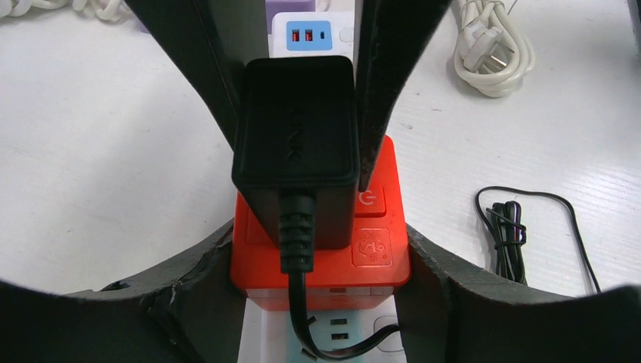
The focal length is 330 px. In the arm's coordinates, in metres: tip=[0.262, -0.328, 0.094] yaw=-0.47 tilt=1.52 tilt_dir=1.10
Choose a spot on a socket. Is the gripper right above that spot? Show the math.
Socket: pixel (339, 329)
Where the gripper would land: (322, 224)
Error right in the image ~ 0.007 m
Error up in the image ~ -0.036 m
Image right, in the arm's axes = (cos(yaw), sin(yaw)) = (cos(-0.47), sin(-0.47)) = (0.892, -0.453)
Image up, in the arm's axes = (-sin(yaw), cos(yaw)) = (0.453, 0.892)
Move = error right * image right + error up * image up = 0.007 * (0.892, -0.453) + (-0.036) * (0.453, 0.892) = (-0.010, -0.035) m
New position = tip + move = (0.262, -0.328) + (-0.010, -0.035) = (0.252, -0.363) m
Distance to move = sqrt((-0.010)**2 + (-0.035)**2) = 0.036 m
Lined up (within 0.02 m)? 0.036 >= 0.02, so no
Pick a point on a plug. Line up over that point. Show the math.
Plug: pixel (295, 122)
Where the gripper would land: (322, 224)
Error right in the image ~ -0.002 m
Error up in the image ~ -0.016 m (as if seen from straight overhead; perspective puts the point's pixel above the landing spot)
Image right, in the arm's axes = (cos(yaw), sin(yaw)) = (cos(-0.47), sin(-0.47)) = (0.892, -0.453)
Image up, in the arm's axes = (-sin(yaw), cos(yaw)) = (0.453, 0.892)
Move = error right * image right + error up * image up = -0.002 * (0.892, -0.453) + (-0.016) * (0.453, 0.892) = (-0.009, -0.013) m
New position = tip + move = (0.262, -0.328) + (-0.009, -0.013) = (0.253, -0.341) m
Distance to move = sqrt((-0.009)**2 + (-0.013)**2) = 0.016 m
Lined up before moving (within 0.02 m)? 0.016 < 0.02, so yes
